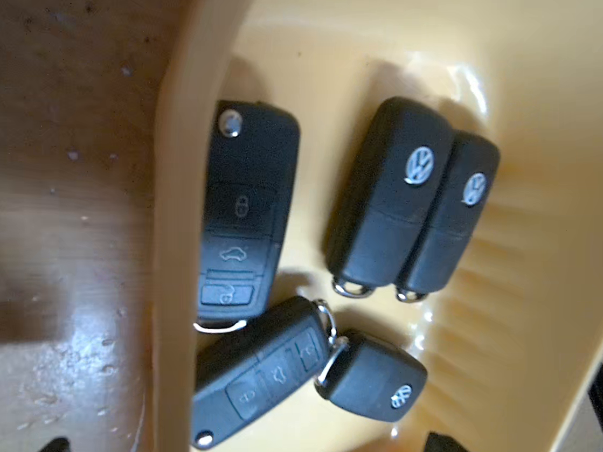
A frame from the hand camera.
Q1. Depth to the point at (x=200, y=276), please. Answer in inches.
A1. 4.2in

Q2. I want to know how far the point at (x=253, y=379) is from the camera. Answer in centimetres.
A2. 12.8cm

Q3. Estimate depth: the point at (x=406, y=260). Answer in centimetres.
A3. 15.8cm

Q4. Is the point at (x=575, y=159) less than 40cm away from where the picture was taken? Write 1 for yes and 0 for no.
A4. 1

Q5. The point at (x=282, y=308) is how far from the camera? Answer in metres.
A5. 0.136m

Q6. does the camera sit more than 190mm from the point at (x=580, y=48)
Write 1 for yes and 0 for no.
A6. 0

